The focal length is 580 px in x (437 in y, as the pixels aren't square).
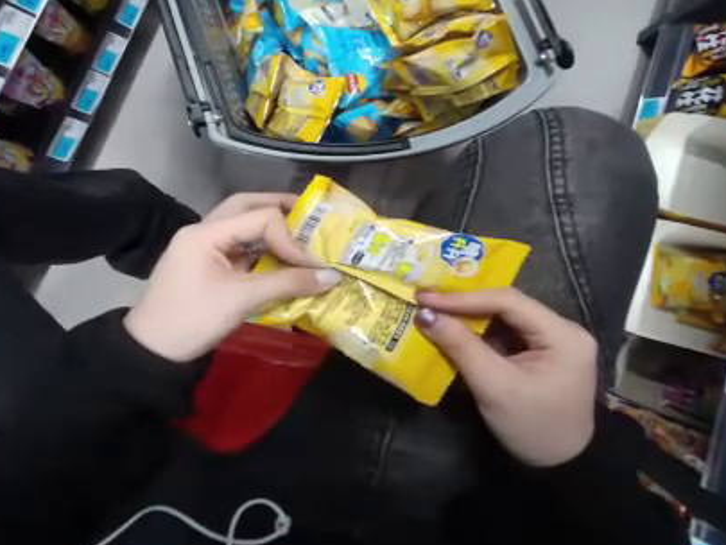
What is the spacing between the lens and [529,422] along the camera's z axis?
277mm

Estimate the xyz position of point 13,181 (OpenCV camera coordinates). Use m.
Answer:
(-0.312, -0.104, 0.486)

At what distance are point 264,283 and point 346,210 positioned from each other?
63 mm

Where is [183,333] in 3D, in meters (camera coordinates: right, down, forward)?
(-0.077, 0.033, 0.256)

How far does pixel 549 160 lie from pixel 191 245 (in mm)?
228

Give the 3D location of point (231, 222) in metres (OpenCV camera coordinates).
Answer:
(-0.063, -0.031, 0.271)

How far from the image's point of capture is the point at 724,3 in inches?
32.08

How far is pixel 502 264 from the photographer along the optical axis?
0.938ft

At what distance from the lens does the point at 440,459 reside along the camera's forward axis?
342mm

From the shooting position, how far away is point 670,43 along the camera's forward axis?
85.2cm

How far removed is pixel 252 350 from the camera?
465 mm

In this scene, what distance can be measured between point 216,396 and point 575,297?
277 millimetres

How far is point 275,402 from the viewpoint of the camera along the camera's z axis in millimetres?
462

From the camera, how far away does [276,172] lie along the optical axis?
0.908 m

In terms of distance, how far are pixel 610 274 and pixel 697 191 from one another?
0.599 metres

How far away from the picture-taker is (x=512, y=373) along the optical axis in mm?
275
